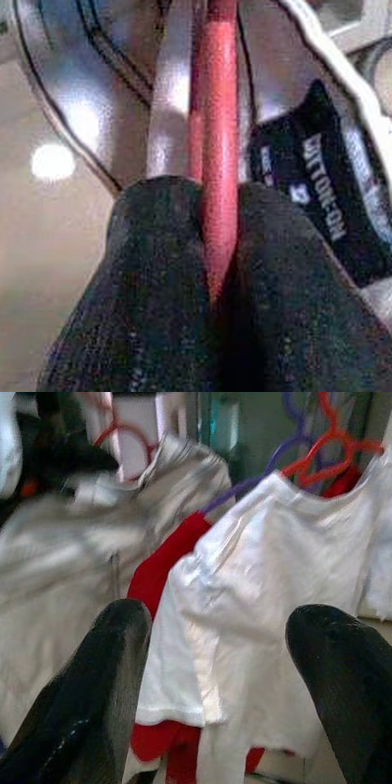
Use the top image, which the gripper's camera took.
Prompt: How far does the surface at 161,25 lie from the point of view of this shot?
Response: 0.152 m

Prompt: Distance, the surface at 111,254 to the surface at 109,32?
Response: 0.095 m

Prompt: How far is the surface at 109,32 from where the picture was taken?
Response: 0.159 m

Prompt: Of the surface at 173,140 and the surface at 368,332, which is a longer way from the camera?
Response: the surface at 173,140

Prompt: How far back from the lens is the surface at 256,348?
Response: 0.067 m

